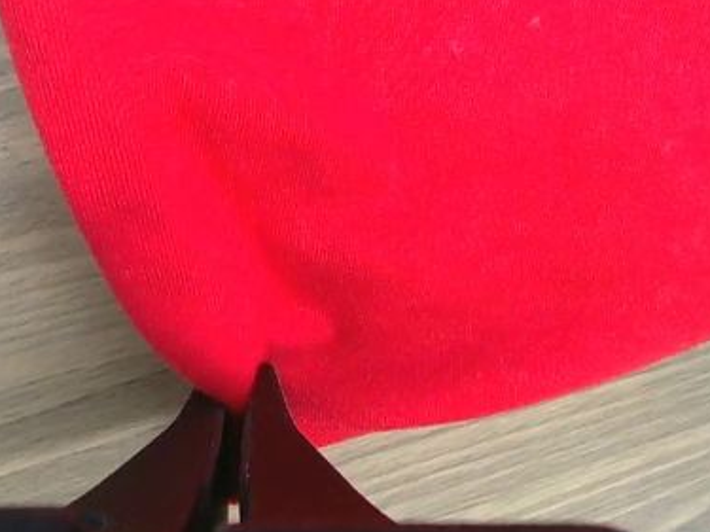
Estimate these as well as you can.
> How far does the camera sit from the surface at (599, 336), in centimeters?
17.6 centimeters.
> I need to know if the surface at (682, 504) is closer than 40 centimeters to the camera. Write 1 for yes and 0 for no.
1
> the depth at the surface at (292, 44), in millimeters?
120 millimeters.
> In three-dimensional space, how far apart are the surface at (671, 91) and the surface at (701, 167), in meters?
0.021 meters.
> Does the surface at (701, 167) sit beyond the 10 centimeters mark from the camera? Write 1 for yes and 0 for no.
1
